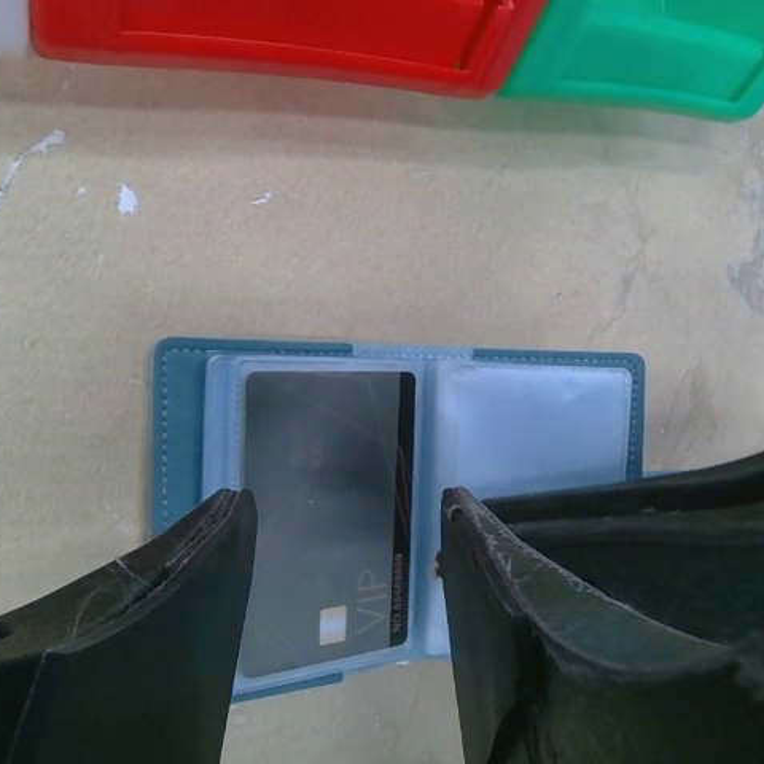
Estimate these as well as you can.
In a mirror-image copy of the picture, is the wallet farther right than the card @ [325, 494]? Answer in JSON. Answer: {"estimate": "yes"}
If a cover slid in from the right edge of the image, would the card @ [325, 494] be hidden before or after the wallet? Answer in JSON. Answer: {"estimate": "before"}
